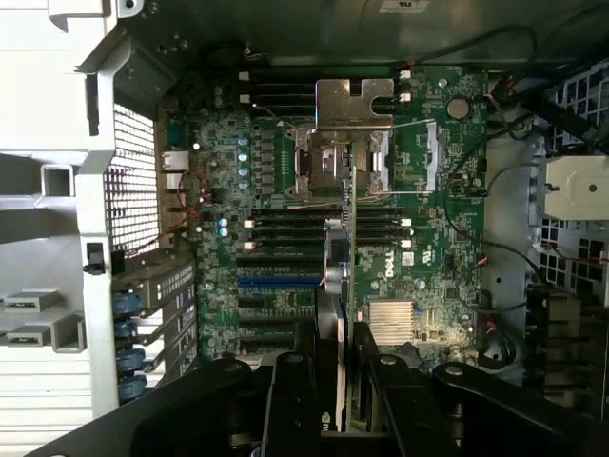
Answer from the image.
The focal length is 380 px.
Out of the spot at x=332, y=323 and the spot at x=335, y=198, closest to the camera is the spot at x=332, y=323.
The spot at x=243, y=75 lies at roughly 0.336 meters from the camera.
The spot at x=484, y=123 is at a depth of 0.353 meters.
